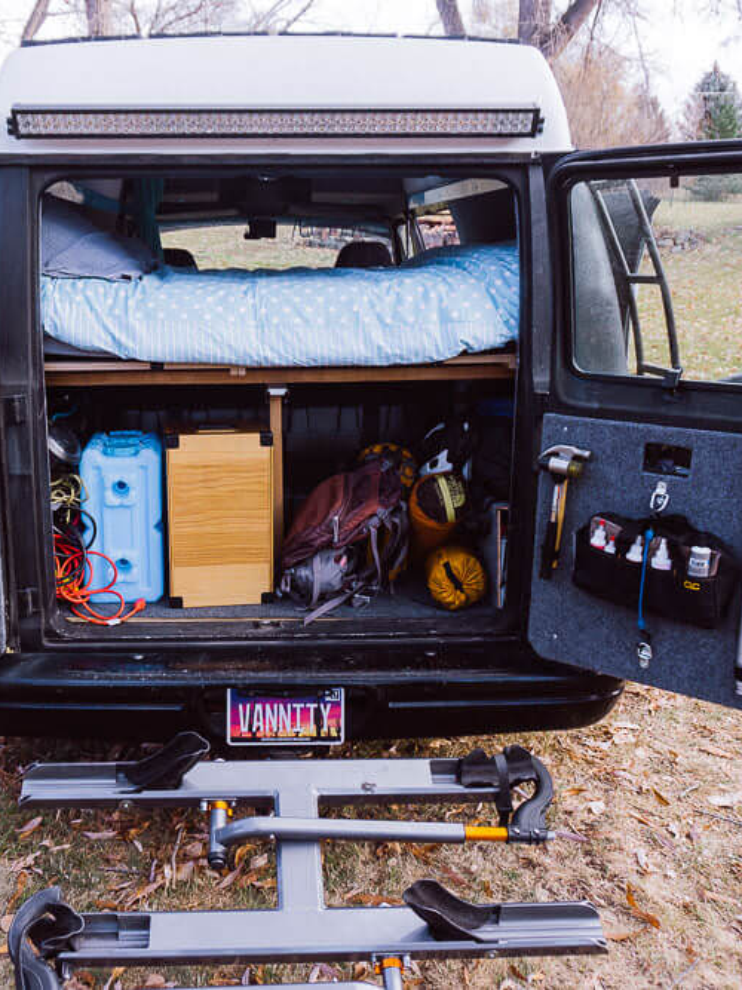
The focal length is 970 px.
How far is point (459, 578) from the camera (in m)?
3.418
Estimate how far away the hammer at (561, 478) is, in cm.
279.8
